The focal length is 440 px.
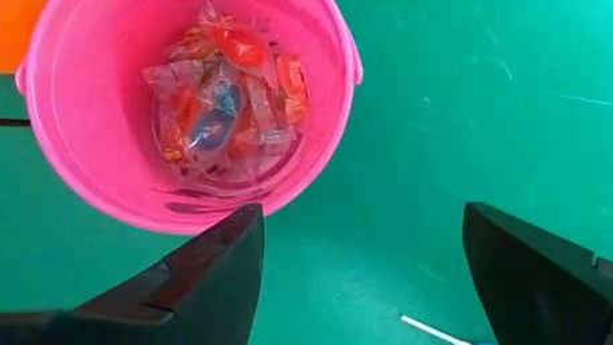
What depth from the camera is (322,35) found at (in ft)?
0.743

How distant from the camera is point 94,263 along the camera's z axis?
311mm

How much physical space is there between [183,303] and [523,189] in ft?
1.031

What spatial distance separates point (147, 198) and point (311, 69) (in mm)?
118

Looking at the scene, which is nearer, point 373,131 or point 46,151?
point 46,151

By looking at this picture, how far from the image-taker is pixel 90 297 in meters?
0.310

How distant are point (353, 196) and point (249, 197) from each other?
3.40 inches

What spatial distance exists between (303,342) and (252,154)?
139 millimetres

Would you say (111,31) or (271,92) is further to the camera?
(271,92)

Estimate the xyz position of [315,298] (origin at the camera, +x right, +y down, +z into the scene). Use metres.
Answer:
(0.007, 0.089, 0.314)

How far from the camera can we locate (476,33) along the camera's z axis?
32.3cm

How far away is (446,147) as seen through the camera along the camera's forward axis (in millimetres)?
320

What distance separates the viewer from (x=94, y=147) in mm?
226

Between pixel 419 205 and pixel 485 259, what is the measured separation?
9.04 inches

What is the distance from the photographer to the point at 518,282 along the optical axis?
8.0 centimetres

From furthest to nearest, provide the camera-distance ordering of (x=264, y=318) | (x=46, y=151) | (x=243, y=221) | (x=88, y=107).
(x=264, y=318) > (x=88, y=107) > (x=46, y=151) > (x=243, y=221)

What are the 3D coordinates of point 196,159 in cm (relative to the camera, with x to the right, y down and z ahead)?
(-6.7, -0.8, 27.0)

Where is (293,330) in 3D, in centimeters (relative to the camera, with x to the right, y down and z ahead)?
(-0.9, 11.1, 31.3)

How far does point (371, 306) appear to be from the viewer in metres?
0.314

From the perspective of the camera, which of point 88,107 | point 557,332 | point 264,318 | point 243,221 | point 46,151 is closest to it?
point 557,332

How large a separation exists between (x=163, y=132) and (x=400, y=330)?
0.212 metres

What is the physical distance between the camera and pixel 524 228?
8.8 centimetres

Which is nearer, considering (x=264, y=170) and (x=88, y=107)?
(x=88, y=107)
